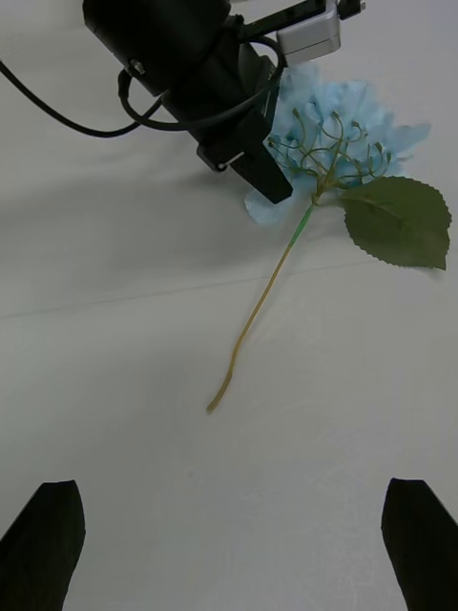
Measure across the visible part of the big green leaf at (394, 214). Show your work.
Real size ≈ 7.6 cm
Edges: (391, 262), (398, 178)
Size in pixels = sqrt((398 - 391)^2 + (262 - 178)^2) = 84 px
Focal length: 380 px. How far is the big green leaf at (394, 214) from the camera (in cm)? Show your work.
Depth = focal length * real size / size in pixels = 380 * 7.6 / 84 = 34.4 cm
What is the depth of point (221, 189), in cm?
39.8
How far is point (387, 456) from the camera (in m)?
0.288
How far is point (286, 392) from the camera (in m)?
0.314
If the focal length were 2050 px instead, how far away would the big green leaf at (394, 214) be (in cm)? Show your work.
Depth = focal length * real size / size in pixels = 2050 * 7.6 / 84 = 185.5 cm
